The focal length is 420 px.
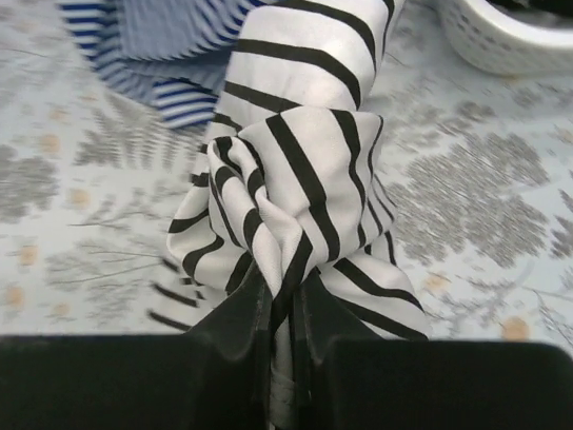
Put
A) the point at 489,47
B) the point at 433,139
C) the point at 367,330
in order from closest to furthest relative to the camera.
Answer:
the point at 367,330 < the point at 489,47 < the point at 433,139

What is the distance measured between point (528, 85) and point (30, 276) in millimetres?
436

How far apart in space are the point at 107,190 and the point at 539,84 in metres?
0.366

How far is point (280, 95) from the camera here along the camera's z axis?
15.7 cm

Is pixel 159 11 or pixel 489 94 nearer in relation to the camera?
pixel 159 11

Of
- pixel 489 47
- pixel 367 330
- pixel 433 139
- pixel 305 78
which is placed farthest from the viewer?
pixel 433 139

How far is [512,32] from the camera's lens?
9.85 inches

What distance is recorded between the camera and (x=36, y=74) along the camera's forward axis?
369 millimetres

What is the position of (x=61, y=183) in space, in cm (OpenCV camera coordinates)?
(-19.0, -2.6, 34.9)

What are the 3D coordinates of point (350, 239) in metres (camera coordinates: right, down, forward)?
(0.022, 0.008, 0.142)

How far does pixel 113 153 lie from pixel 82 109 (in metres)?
0.052

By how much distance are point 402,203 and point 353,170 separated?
19.5cm

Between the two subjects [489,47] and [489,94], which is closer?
[489,47]

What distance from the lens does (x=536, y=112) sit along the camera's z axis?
33.0 centimetres

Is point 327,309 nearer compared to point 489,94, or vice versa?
point 327,309

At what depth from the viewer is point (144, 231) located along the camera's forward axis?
0.336 metres

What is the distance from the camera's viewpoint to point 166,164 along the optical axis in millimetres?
344

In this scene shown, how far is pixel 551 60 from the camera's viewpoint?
0.955ft

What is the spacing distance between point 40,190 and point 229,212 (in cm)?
28.7

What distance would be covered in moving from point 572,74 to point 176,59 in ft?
1.054

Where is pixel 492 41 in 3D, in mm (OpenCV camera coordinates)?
(142, -120, 282)

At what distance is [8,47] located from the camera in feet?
1.232

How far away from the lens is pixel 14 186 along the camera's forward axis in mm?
351
